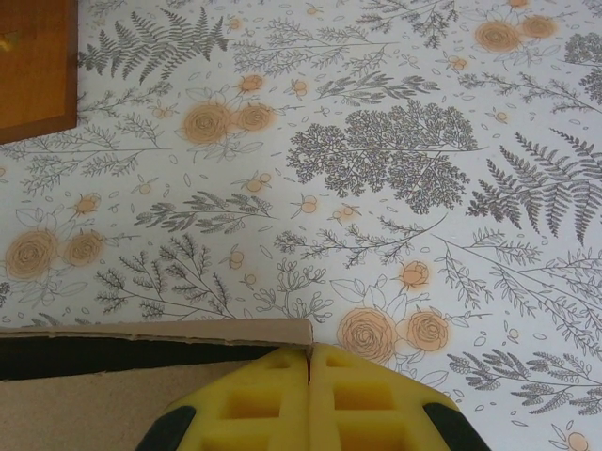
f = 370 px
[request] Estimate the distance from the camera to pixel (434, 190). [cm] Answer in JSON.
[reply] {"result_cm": 28.6}
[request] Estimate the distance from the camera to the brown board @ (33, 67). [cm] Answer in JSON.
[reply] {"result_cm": 33.2}
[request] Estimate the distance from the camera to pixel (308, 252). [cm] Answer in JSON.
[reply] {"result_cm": 27.2}
